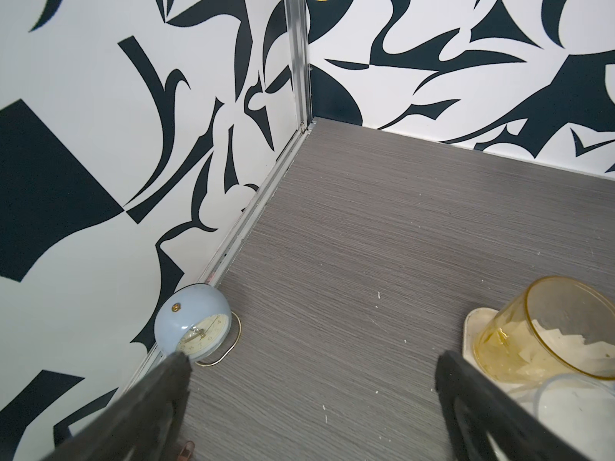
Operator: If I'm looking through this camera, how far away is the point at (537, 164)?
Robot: Close to 52.2 centimetres.
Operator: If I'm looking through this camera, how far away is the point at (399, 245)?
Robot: Close to 43.4 centimetres.
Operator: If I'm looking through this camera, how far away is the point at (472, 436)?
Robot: Close to 8.3 centimetres.
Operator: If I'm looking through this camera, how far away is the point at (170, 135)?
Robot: Close to 33.4 centimetres.
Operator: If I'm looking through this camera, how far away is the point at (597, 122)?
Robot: Close to 44.8 centimetres.
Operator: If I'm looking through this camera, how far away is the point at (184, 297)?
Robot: Close to 30.1 centimetres.
